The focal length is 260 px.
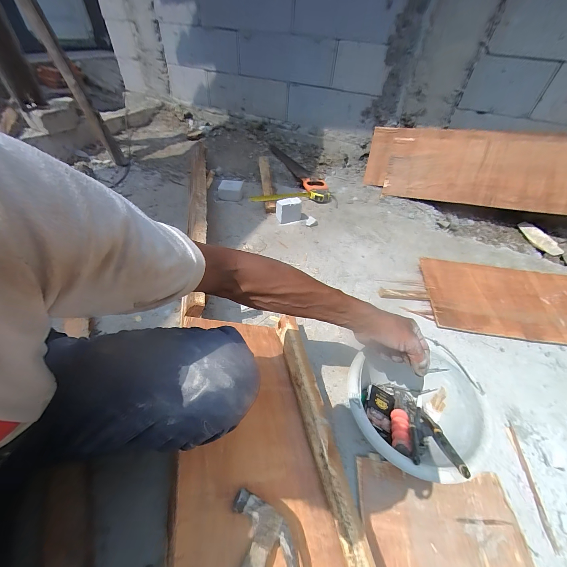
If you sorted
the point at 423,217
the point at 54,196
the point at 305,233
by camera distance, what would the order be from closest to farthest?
the point at 54,196, the point at 305,233, the point at 423,217

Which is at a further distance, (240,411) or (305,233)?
(305,233)

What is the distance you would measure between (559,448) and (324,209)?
1.146 metres

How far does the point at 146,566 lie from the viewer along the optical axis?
1.417ft

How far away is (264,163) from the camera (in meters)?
1.553

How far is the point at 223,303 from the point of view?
82.8cm

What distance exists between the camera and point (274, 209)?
1.237 m

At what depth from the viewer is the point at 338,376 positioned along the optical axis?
0.678m

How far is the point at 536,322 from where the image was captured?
846mm

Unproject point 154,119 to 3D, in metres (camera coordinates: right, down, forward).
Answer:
(-1.103, -1.398, 2.178)

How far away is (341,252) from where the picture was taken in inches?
41.80

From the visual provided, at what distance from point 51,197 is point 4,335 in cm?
9.5

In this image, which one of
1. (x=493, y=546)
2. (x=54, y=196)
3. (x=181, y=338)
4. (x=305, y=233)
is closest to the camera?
(x=54, y=196)

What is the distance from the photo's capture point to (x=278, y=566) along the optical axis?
38.1 cm

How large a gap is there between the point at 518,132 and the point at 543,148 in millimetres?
134

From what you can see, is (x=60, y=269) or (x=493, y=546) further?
(x=493, y=546)

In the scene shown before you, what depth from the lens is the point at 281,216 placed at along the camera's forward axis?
1180 millimetres

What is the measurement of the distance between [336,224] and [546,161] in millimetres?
1019

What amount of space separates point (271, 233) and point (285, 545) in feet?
3.270

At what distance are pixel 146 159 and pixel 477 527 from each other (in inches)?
84.81

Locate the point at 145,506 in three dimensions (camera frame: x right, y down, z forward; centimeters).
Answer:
(-26.2, 42.6, 48.7)

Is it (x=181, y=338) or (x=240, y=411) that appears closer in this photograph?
(x=240, y=411)

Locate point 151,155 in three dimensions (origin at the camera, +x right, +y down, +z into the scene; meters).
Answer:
(-0.870, -0.845, 1.680)
